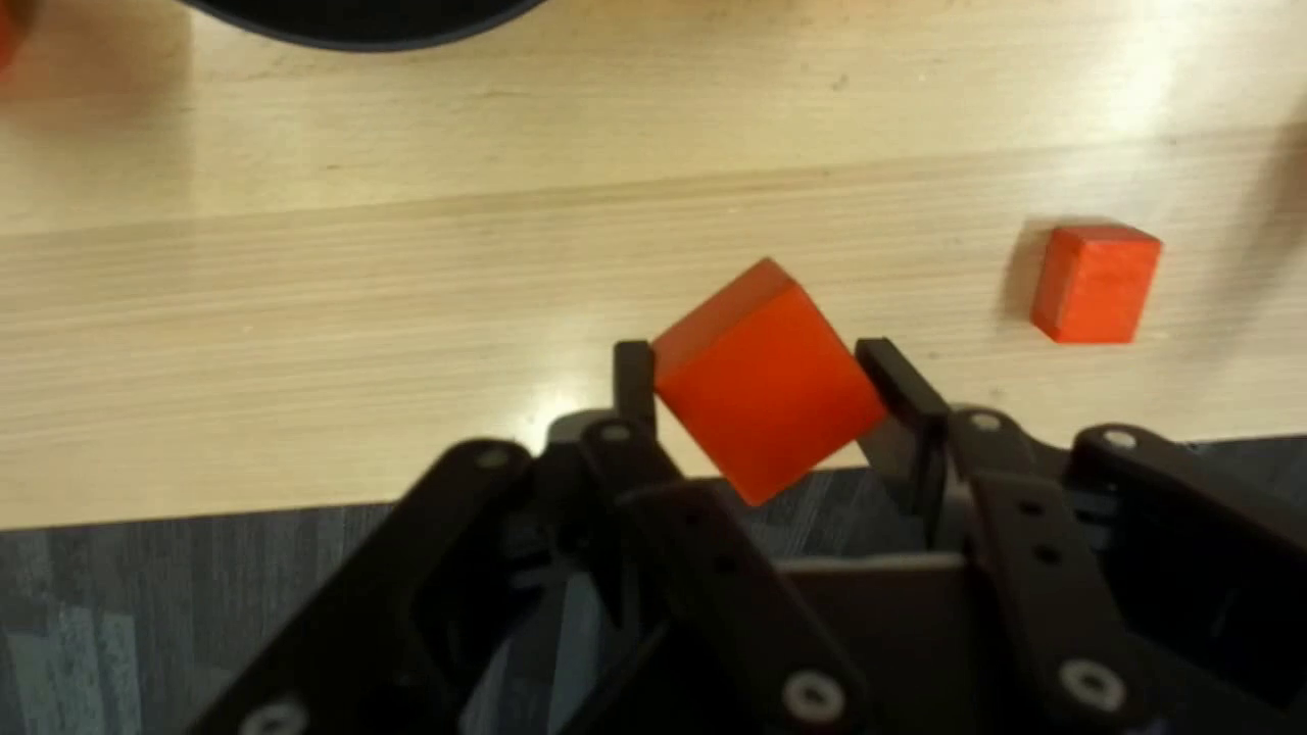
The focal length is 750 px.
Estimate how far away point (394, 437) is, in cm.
32.4
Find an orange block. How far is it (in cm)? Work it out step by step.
Position in the image: (760, 381)
Edges: (692, 435), (834, 331)
Size in pixels = √((834 − 692)² + (435 − 331)²) = 176 px
Physical size ≈ 3.4 cm
Distance = focal length × physical size / size in pixels = 750 × 3.4 / 176 = 14.5 cm
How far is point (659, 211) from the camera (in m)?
0.279
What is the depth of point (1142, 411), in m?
0.303
